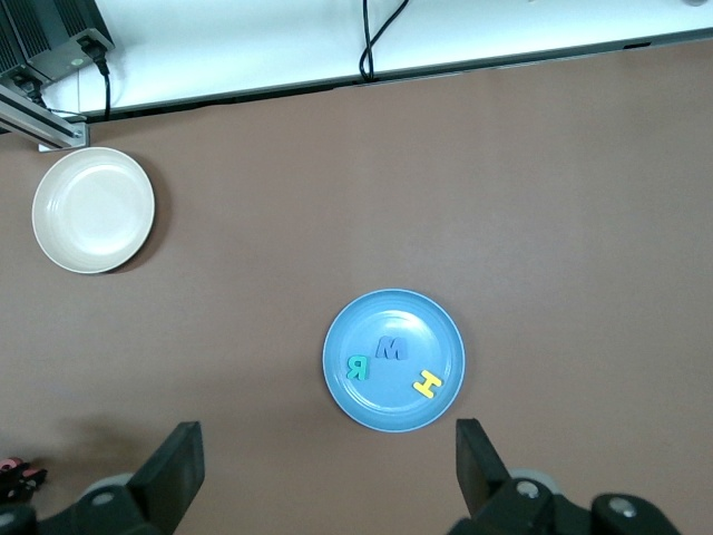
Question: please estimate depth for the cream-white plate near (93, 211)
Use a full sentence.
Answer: The cream-white plate near (93, 211) is at a depth of 679 mm.

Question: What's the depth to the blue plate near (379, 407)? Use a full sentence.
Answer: As far as I can tell, the blue plate near (379, 407) is 609 mm from the camera.

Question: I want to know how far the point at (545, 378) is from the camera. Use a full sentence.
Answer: Measured from the camera, the point at (545, 378) is 602 mm away.

